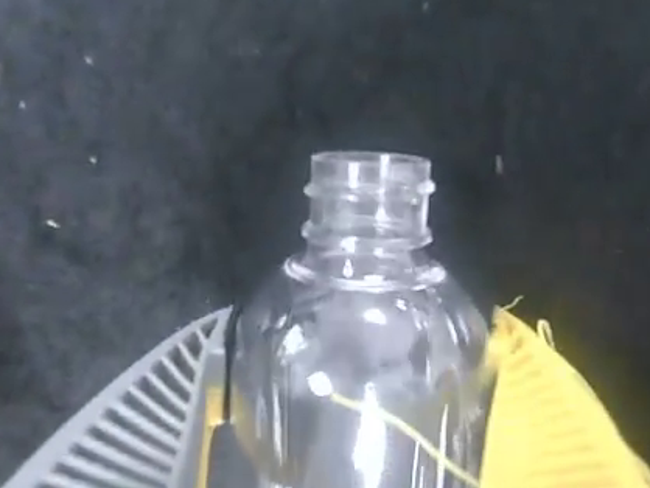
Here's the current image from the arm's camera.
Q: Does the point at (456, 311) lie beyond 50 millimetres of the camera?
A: Yes.
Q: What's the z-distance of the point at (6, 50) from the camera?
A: About 127 millimetres.
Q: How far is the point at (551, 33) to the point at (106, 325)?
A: About 98 millimetres.
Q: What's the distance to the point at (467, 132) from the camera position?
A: About 126 millimetres.
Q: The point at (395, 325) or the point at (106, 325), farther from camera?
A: The point at (106, 325).
